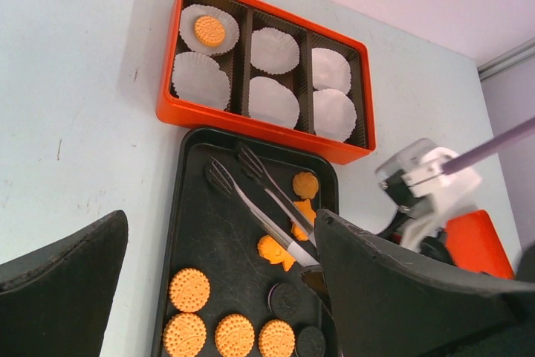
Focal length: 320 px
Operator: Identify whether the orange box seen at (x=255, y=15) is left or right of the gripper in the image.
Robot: right
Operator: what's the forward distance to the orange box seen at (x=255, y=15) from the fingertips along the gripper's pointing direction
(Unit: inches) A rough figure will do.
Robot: 16
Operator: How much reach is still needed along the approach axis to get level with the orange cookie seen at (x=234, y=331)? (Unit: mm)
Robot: 18
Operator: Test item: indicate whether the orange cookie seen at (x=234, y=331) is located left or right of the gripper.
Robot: right
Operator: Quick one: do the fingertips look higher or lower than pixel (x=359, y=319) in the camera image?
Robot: higher
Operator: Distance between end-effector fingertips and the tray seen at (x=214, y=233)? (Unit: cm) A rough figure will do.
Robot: 26
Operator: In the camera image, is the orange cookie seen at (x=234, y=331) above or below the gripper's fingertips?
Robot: below
